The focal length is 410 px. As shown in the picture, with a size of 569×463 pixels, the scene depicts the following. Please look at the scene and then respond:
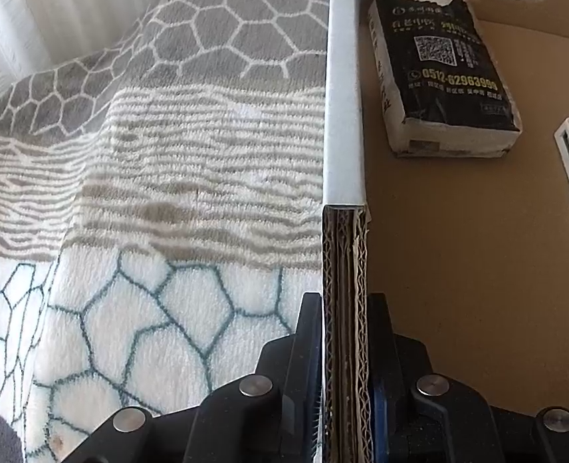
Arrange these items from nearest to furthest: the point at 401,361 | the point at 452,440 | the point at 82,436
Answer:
1. the point at 452,440
2. the point at 401,361
3. the point at 82,436

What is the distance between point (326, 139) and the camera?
0.305 feet

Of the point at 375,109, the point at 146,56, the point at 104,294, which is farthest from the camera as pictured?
the point at 146,56

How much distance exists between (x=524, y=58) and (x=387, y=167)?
0.118 metres

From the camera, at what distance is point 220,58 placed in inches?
7.74

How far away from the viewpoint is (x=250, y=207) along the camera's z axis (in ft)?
0.522

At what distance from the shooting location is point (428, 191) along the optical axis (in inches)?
6.00

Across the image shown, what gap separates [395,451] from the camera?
64 mm

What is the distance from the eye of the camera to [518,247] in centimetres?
13.9

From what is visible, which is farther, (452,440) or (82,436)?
(82,436)

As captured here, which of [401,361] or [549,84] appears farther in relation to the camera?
[549,84]

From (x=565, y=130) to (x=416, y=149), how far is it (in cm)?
7.6

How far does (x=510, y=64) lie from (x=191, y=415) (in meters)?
0.217

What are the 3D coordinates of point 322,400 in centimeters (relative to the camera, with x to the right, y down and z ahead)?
(0.7, 3.4, 7.7)

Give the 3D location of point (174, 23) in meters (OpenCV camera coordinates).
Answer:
(-0.068, -0.119, 0.214)

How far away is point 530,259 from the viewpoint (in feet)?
0.448

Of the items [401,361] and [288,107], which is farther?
[288,107]

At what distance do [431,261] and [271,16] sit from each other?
0.161m

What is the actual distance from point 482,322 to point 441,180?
0.059 metres

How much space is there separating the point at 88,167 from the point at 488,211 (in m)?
0.175

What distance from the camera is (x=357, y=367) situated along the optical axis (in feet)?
0.255

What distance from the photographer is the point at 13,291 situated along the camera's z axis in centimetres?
21.4

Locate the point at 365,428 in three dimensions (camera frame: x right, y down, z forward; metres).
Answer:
(0.014, 0.037, 0.070)
